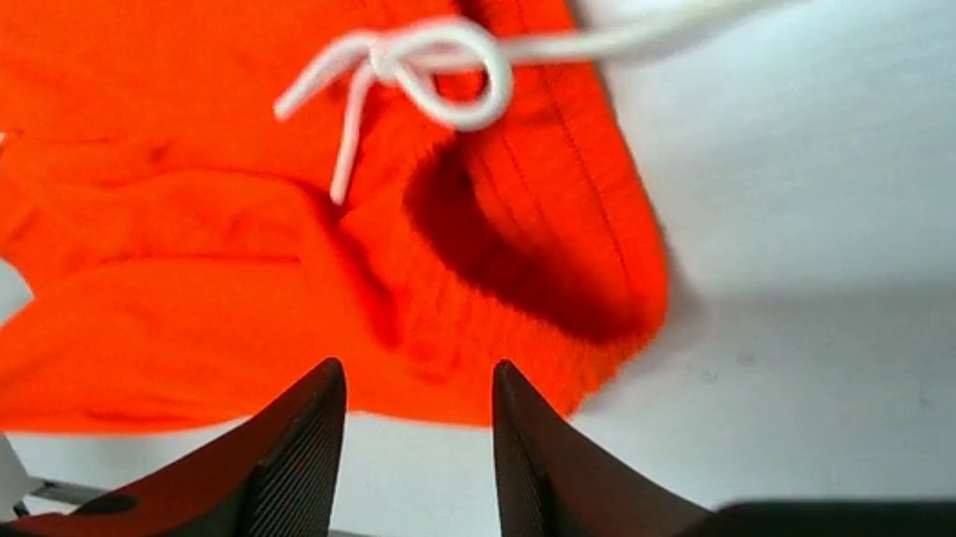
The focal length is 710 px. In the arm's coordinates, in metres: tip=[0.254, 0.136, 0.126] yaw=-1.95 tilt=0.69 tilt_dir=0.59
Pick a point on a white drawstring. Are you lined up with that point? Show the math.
White drawstring: pixel (443, 46)
Spot straight below the gripper: (621, 207)
Error right in the picture ≈ -0.052 m
Error up in the picture ≈ 0.047 m
Picture right, in the arm's axes = (cos(yaw), sin(yaw)) = (cos(-1.95), sin(-1.95)) = (-0.370, -0.929)
Picture up, in the arm's axes = (-sin(yaw), cos(yaw)) = (0.929, -0.370)
Move = error right × picture right + error up × picture up = -0.052 × (-0.370, -0.929) + 0.047 × (0.929, -0.370) = (0.063, 0.031) m
Target = tip + move = (0.254, 0.136) + (0.063, 0.031) = (0.317, 0.167) m
Length of the move = √(0.063² + 0.031²) = 0.070 m
Lined up (within 0.02 m)? 0.070 ≥ 0.02, so no
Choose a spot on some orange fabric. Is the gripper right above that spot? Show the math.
Orange fabric: pixel (109, 9)
Spot straight below the gripper: (621, 207)
Error right in the picture ≈ -0.261 m
Error up in the picture ≈ 0.038 m
Picture right, in the arm's axes = (cos(yaw), sin(yaw)) = (cos(-1.95), sin(-1.95)) = (-0.370, -0.929)
Picture up, in the arm's axes = (-sin(yaw), cos(yaw)) = (0.929, -0.370)
Move = error right × picture right + error up × picture up = -0.261 × (-0.370, -0.929) + 0.038 × (0.929, -0.370) = (0.132, 0.228) m
Target = tip + move = (0.254, 0.136) + (0.132, 0.228) = (0.386, 0.364) m
Length of the move = √(0.132² + 0.228²) = 0.263 m
Lined up (within 0.02 m)? 0.263 ≥ 0.02, so no
